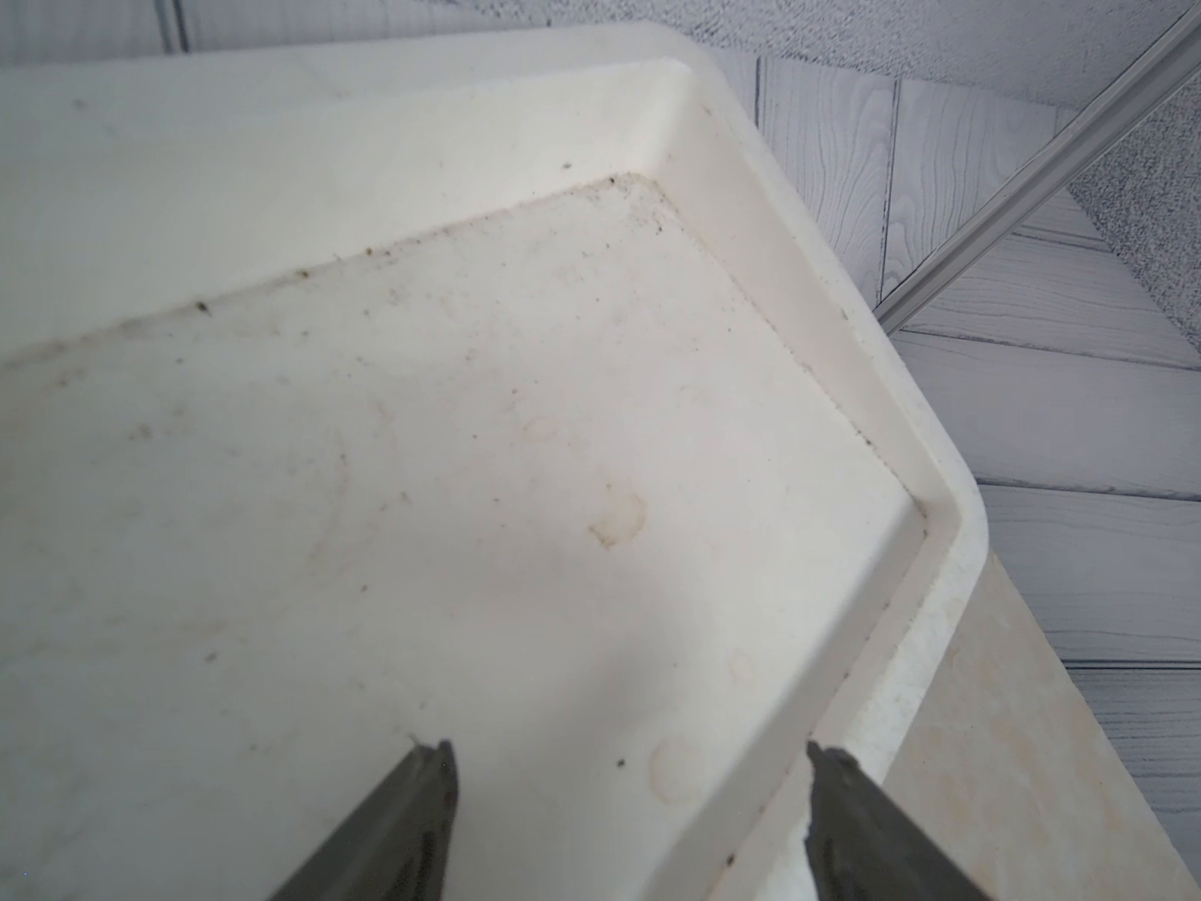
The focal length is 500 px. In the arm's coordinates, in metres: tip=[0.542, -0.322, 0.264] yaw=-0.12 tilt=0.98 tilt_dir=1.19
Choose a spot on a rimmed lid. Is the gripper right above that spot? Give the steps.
Rimmed lid: at (340, 467)
Where the gripper would land: (571, 758)
Error right in the image ≈ -0.059 m
Error up in the image ≈ 0.057 m
Image right, in the arm's axes = (cos(yaw), sin(yaw)) = (cos(-0.12), sin(-0.12)) = (0.993, -0.120)
Image up, in the arm's axes = (-sin(yaw), cos(yaw)) = (0.120, 0.993)
Move = error right × image right + error up × image up = -0.059 × (0.993, -0.120) + 0.057 × (0.120, 0.993) = (-0.052, 0.064) m
Goal = tip + move = (0.542, -0.322) + (-0.052, 0.064) = (0.490, -0.258) m
Length of the move = √((-0.052)² + 0.064²) = 0.082 m
Lined up (within 0.02 m)? 0.082 ≥ 0.02, so no
